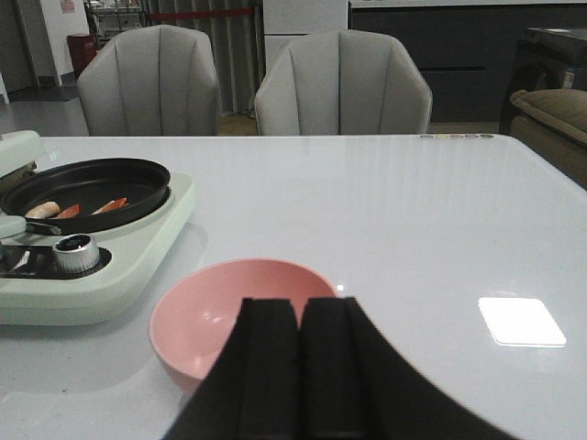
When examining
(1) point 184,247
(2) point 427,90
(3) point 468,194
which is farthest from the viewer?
(2) point 427,90

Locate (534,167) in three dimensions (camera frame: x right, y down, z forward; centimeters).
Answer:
(38.2, -6.6, 71.4)

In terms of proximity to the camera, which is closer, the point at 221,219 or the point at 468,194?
the point at 221,219

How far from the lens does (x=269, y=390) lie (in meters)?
0.078

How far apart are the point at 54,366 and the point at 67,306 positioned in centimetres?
5.0

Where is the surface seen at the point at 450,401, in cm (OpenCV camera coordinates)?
(2.5, 3.0, 7.2)

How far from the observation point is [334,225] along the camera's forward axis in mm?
557

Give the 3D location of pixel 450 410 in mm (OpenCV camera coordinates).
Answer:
(24, 31, 69)

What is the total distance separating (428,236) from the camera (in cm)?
52.6

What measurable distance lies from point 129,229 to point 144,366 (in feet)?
0.444

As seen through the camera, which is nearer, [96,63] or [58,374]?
[58,374]

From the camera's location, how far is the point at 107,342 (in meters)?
0.380

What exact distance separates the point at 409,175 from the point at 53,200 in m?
0.489

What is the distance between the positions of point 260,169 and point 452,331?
0.439 m

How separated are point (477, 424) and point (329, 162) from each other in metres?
0.705

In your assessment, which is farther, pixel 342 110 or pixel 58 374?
pixel 342 110

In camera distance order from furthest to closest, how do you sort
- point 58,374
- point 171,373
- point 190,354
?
point 58,374, point 190,354, point 171,373

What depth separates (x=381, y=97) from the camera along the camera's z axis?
1.279 m

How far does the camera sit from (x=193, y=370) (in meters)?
0.315

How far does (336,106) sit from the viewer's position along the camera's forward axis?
52.28 inches

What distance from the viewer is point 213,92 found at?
146.7 centimetres

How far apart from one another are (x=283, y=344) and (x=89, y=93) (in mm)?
1635

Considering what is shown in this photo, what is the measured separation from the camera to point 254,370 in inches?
3.25
